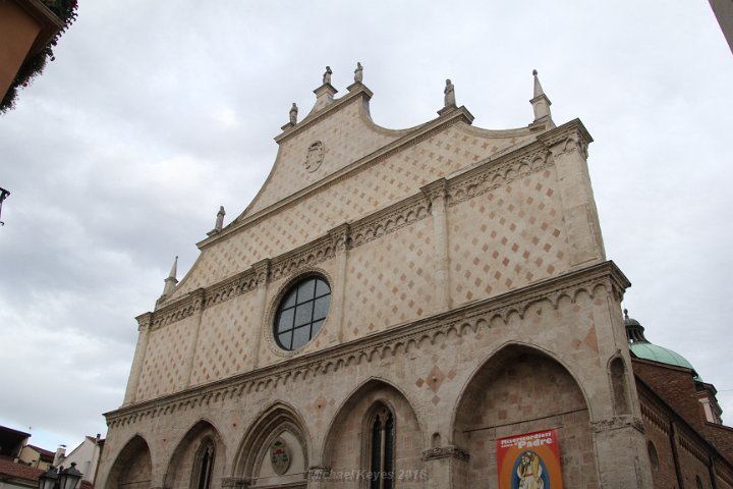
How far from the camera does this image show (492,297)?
12.0m

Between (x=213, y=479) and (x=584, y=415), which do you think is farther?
(x=213, y=479)

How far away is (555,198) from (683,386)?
41.2ft

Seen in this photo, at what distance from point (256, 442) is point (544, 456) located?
793cm

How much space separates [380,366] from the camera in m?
13.5

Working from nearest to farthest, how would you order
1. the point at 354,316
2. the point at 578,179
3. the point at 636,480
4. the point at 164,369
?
the point at 636,480 → the point at 578,179 → the point at 354,316 → the point at 164,369

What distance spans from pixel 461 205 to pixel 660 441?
654 cm

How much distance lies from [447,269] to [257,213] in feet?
28.0

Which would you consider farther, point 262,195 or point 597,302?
point 262,195

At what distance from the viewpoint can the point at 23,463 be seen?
31.5m

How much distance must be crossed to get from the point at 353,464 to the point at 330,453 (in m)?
0.72

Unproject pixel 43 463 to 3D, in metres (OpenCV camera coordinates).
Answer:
(-18.33, 12.39, 34.97)

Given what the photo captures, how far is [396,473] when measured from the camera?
12.4 meters

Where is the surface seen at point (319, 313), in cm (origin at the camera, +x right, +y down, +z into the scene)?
(-125, 182, 1634)

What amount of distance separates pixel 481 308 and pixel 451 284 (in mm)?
1238

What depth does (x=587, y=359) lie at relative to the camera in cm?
1041

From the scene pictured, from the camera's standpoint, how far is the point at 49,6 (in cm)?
762

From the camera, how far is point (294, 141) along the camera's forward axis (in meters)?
20.6

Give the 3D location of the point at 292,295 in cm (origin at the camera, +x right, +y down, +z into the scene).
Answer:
(-209, 146, 1745)

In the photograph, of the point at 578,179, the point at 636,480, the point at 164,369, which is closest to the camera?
the point at 636,480

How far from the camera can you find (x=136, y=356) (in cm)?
2114

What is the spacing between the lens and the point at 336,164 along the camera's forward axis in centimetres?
1830

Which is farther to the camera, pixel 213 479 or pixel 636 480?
pixel 213 479
